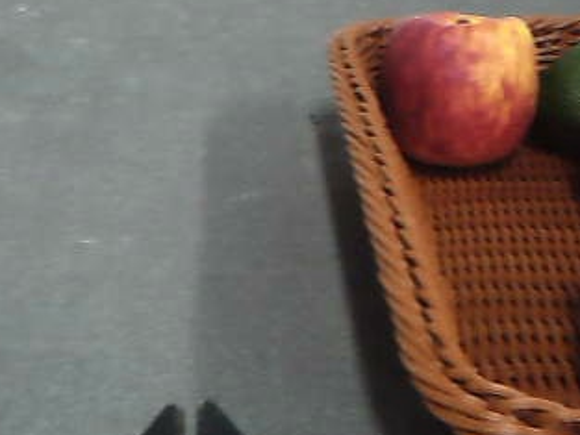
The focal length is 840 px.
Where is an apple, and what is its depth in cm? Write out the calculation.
Location: (460, 86)
Opposite edges: (459, 13), (459, 165)
Size in the image = 165 - 13 = 152 px
Actual size ≈ 6.8 cm
Depth = focal length · actual size / size in the image = 840 · 6.8 / 152 = 37.6 cm
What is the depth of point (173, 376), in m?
0.304
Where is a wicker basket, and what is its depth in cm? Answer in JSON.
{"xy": [488, 252], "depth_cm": 35.0}
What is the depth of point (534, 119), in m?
0.408
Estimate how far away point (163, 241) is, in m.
0.378
